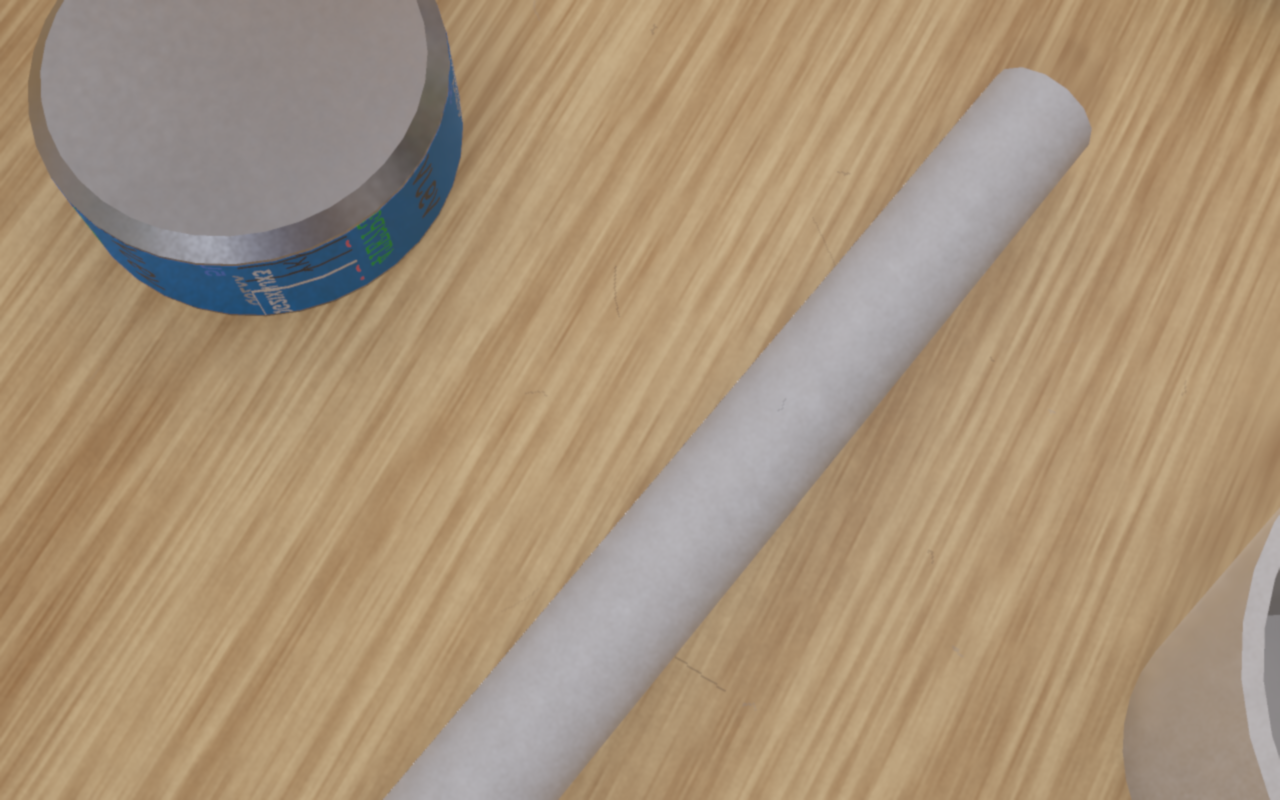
(1) Estimate how far from the lens the can located at (249, 140) is. In centimeters, please. A rough figure will do.
Solution: Approximately 29 cm
(2) Need the closer of the point at (439, 591) and the point at (1173, 656) to the camera.
Solution: The point at (1173, 656)
(3) What's the camera's distance to the point at (789, 772)? In centimeters, please. A rough figure will do.
Solution: Approximately 29 cm
